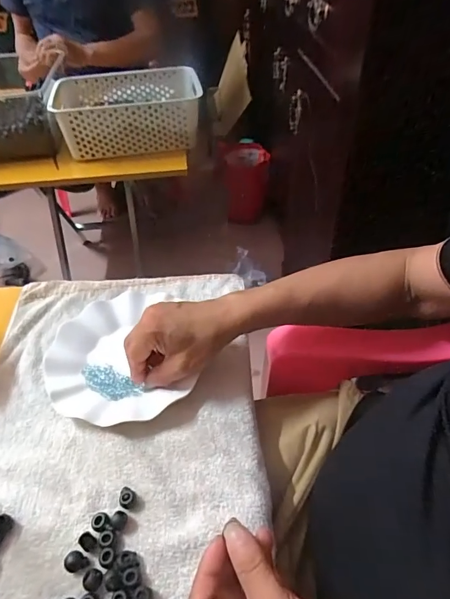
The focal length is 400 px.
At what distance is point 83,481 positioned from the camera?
388mm

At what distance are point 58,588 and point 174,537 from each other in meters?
0.101

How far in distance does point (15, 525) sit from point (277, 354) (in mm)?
316

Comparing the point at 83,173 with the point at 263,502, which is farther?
the point at 83,173

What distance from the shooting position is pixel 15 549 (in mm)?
350

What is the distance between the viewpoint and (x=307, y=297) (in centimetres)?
44.4

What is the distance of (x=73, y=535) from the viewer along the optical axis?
1.170 ft

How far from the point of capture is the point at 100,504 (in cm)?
37.3

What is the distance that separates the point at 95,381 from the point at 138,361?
0.073 meters

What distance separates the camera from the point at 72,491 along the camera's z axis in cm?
38.1

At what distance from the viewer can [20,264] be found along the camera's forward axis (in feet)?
4.516

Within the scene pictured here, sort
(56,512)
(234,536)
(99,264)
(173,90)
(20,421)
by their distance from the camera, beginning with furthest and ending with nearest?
(99,264)
(173,90)
(20,421)
(56,512)
(234,536)

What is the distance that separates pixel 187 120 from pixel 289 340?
565 mm

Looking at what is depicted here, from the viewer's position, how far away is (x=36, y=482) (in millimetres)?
387

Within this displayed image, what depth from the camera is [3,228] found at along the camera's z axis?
65.29 inches

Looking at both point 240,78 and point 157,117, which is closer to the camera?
point 157,117

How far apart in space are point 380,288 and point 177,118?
595 millimetres

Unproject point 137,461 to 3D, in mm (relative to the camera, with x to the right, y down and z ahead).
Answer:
(-86, 160, 397)

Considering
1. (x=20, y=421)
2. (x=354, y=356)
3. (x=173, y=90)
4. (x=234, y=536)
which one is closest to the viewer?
(x=234, y=536)

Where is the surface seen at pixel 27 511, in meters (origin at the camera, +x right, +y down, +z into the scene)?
(-0.182, 0.197, 0.371)

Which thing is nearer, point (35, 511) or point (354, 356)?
point (35, 511)

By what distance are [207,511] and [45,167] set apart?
2.615ft

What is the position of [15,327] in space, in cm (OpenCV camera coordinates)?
(-27.2, 3.7, 52.2)
